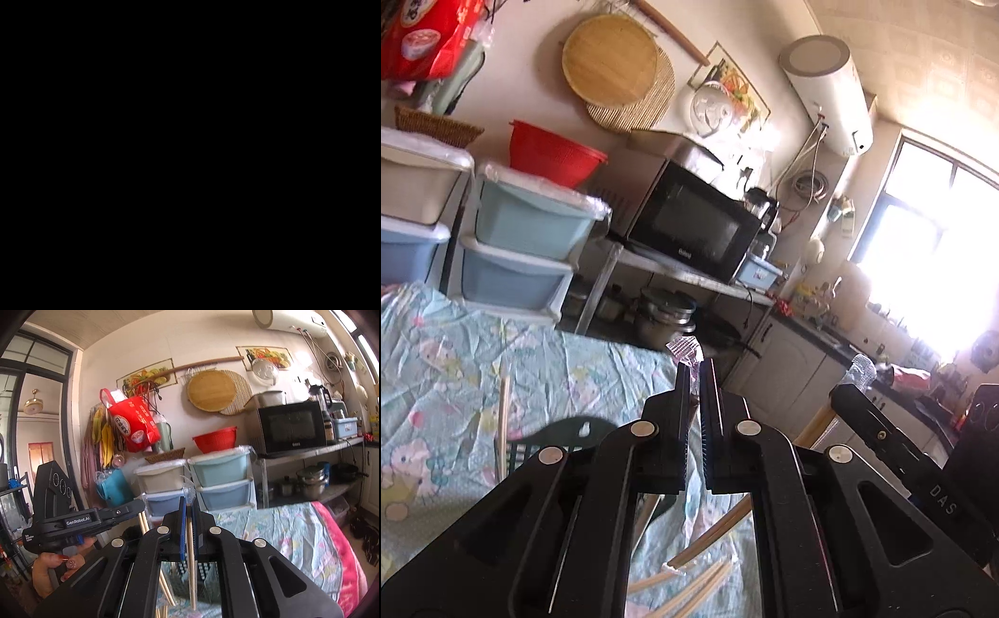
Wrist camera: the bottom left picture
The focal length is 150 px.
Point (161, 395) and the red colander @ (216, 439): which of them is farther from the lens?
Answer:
Point (161, 395).
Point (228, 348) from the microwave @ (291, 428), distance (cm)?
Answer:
93 centimeters.
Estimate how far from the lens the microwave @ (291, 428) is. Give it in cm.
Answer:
61 centimeters.
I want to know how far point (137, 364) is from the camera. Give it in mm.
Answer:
1091 millimeters.
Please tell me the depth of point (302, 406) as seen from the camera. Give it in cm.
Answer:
55 centimeters.
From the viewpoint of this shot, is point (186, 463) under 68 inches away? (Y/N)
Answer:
Y.
